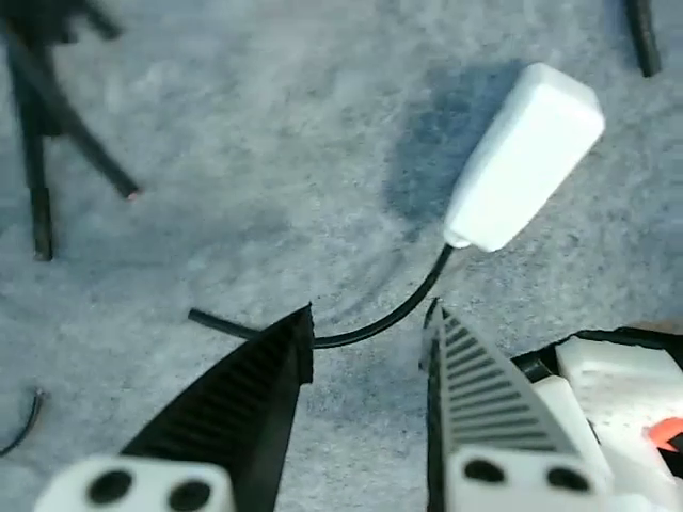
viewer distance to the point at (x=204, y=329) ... 9 inches
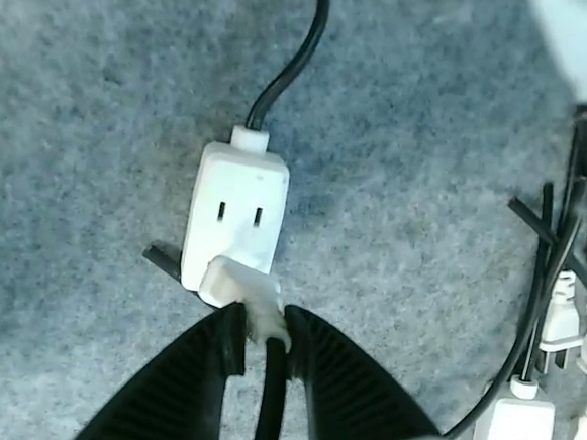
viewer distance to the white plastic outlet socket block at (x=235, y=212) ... 6 inches
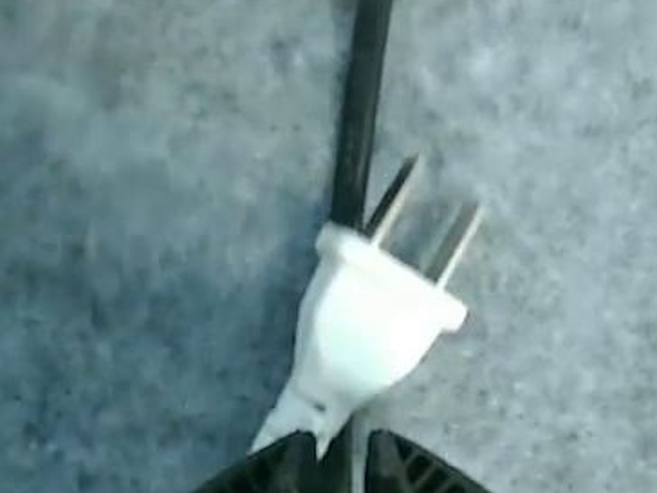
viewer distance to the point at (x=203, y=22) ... 5 inches
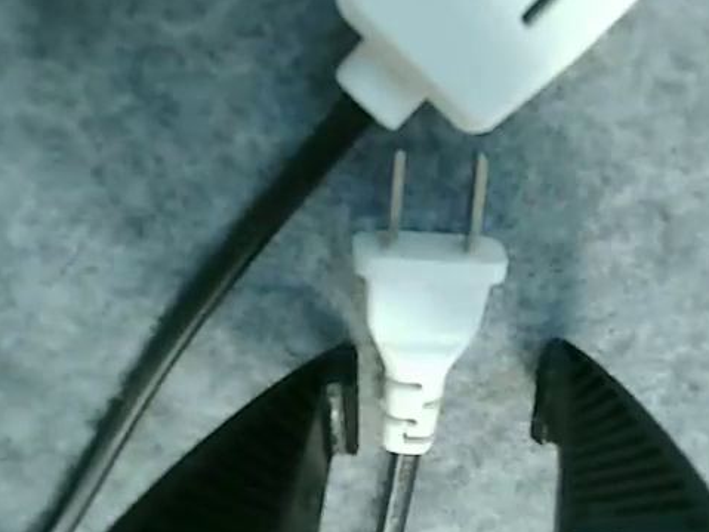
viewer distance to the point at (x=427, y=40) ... 3 inches
